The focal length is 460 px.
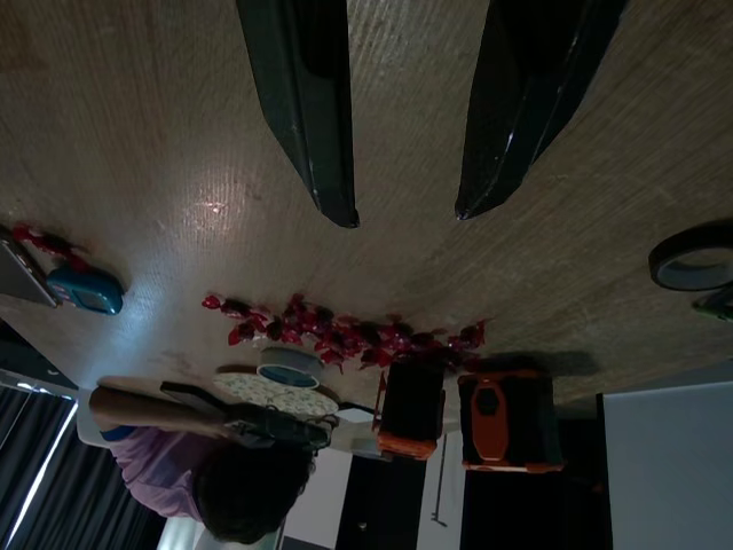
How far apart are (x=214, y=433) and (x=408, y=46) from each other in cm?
96.9

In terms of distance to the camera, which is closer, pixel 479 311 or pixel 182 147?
pixel 182 147

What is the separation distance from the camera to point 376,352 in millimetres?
466

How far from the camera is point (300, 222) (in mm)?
293

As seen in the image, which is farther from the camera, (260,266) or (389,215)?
(260,266)

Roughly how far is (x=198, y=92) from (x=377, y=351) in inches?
12.14

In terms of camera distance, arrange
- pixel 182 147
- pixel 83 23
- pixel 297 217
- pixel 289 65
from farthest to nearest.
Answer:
1. pixel 297 217
2. pixel 182 147
3. pixel 83 23
4. pixel 289 65

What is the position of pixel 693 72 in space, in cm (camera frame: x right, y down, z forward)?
(11.5, -7.5, 16.6)

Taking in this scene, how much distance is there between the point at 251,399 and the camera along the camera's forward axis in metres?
0.761

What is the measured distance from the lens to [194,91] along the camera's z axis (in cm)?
21.2

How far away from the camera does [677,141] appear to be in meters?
0.192

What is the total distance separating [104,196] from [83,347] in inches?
18.89

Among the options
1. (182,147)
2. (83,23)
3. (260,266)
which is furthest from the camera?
(260,266)

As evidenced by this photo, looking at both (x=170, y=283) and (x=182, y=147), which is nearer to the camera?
(x=182, y=147)

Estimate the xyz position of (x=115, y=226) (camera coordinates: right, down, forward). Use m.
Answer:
(-0.187, -0.042, 0.340)

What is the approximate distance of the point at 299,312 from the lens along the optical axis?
0.400 metres

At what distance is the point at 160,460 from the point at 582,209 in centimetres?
106.3

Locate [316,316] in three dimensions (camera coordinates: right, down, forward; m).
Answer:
(-0.046, 0.029, 0.406)

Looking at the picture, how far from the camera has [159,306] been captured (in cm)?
47.4

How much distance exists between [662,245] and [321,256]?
8.09 inches

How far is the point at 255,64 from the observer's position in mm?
68

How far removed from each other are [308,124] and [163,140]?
0.206 meters

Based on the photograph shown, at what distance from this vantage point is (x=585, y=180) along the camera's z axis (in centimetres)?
22.0
